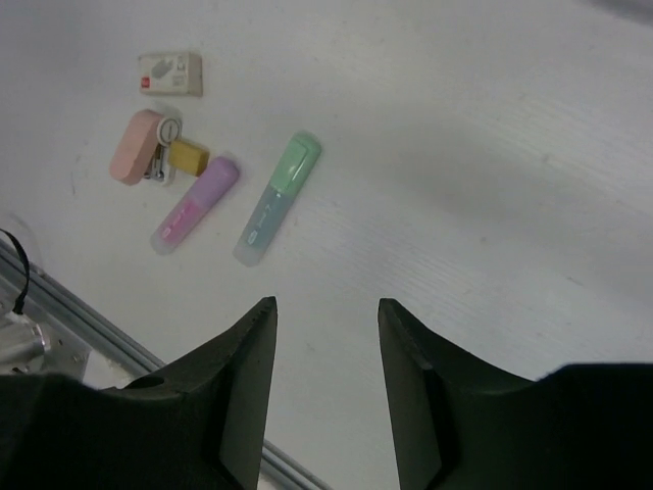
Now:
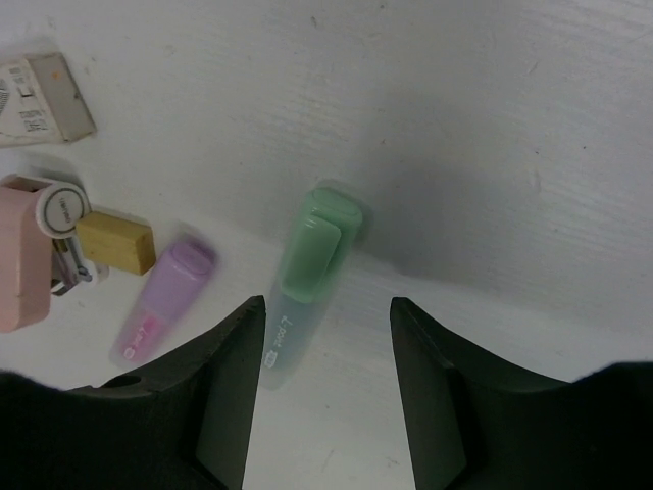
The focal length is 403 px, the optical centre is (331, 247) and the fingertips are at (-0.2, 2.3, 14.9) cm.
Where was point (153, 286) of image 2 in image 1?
[199, 181]
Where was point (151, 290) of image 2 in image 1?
[197, 184]
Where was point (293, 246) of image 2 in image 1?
[279, 161]
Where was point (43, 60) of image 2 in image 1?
[194, 56]
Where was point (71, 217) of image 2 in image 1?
[171, 137]
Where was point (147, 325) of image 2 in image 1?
[187, 207]
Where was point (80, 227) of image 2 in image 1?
[173, 143]
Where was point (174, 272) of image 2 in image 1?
[216, 170]
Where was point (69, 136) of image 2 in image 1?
[191, 91]
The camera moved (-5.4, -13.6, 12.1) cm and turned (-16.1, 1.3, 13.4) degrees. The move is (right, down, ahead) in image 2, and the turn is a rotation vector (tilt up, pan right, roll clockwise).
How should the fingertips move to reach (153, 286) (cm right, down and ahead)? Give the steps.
In image 1: (199, 181)
Lens distortion: small
Corrected for the turn = (199, 181) rotated by (16.1, -1.3, -13.4) degrees = (151, 94)
Parallax in y = 94 - 286 = -192 px
Pixels from centre = 94 - 247 = -153 px
Depth = (focal length * move down - pixels from centre * move ahead) / parallax = (403 * (-13.6) - (-153) * 12.1) / (-192) = (-5480.8 - (-1851.3)) / (-192) = -3629.5 / (-192) = 18.9 cm
Right of the camera = (x - centre x) * depth / focal length = (153 - 331) * 18.9 / 403 = -8.3 cm
Down from the camera = (y - centre y) * depth / focal length = (286 - 247) * 18.9 / 403 = 1.8 cm
Offset = (right, down, depth) - fingertips = (-8.3, 1.8, 18.9) - (-0.2, 2.3, 14.9) = (-8.1, -0.5, 4.0) cm
Is that point where the fingertips would close? no
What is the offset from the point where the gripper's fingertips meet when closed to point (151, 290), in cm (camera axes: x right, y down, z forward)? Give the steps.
In image 1: (197, 184)
Lens distortion: small
Corrected for the turn = (197, 184) rotated by (16.1, -1.3, -13.4) degrees = (150, 98)
Parallax in y = 98 - 290 = -192 px
Pixels from centre = 98 - 247 = -149 px
Depth = (focal length * move down - pixels from centre * move ahead) / parallax = (403 * (-13.6) - (-149) * 12.1) / (-192) = (-5480.8 - (-1802.9)) / (-192) = -3677.9 / (-192) = 19.2 cm
Right of the camera = (x - centre x) * depth / focal length = (151 - 331) * 19.2 / 403 = -8.6 cm
Down from the camera = (y - centre y) * depth / focal length = (290 - 247) * 19.2 / 403 = 2.0 cm
Offset = (right, down, depth) - fingertips = (-8.6, 2.0, 19.2) - (-0.2, 2.3, 14.9) = (-8.4, -0.3, 4.3) cm
Is that point where the fingertips would close? no
